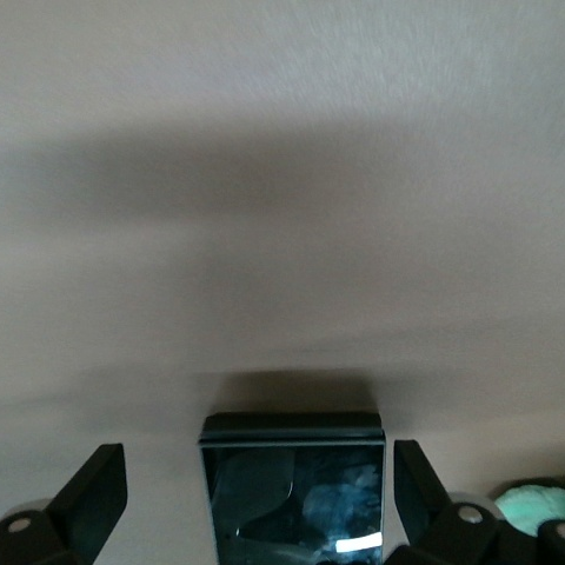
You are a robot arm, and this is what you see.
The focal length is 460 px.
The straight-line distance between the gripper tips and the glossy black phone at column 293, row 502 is 3 centimeters.
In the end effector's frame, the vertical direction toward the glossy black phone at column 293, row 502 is down.
